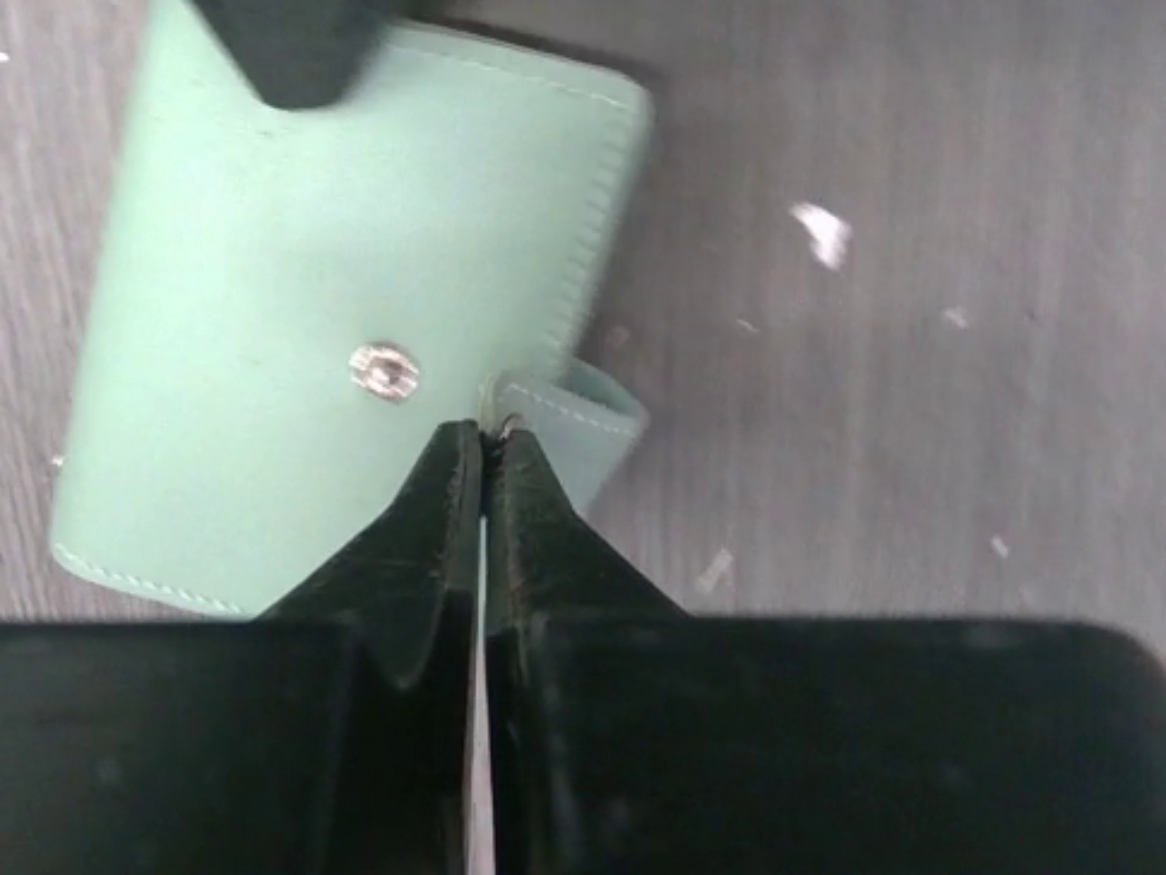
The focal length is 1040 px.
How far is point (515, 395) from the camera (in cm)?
15.7
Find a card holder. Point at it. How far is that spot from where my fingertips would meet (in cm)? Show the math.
Where the fingertips would meet: pixel (481, 452), depth ≈ 14.9 cm
Card holder: pixel (354, 246), depth ≈ 15.4 cm
Ahead = object depth - fingertip depth = 15.4 - 14.9 = 0.5 cm
Right of the fingertips ≈ -1.9 cm
Down from the fingertips ≈ -3.0 cm
Total distance = √(ahead² + right² + down²) = √(0.5² + (-1.9)² + (-3.0)²) = 3.6 cm
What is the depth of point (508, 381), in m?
0.157
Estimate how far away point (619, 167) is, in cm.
15.0
